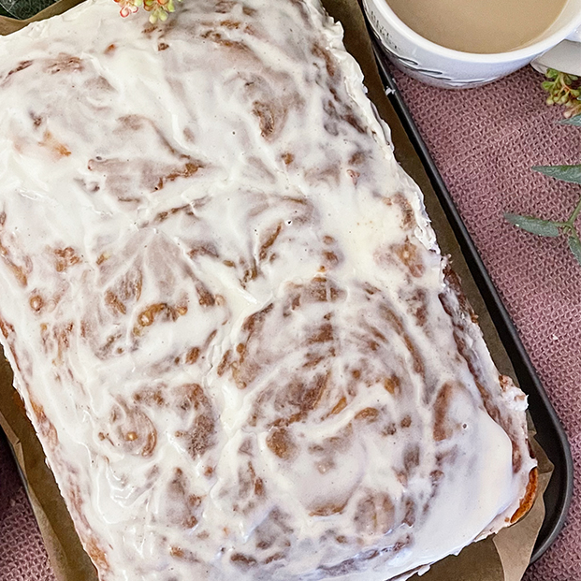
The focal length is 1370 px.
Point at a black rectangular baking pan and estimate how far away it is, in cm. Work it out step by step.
Pixel: (503, 325)
Endpoints: (369, 27), (563, 520)
Apparent span = √((563 − 369)² + (520 − 27)²) = 530 px
True span ≈ 25.2 cm
Depth = focal length × true span / apparent span = 1370 × 25.2 / 530 = 65.1 cm
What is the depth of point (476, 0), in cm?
60.8
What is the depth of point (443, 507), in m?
0.575
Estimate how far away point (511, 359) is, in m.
0.656
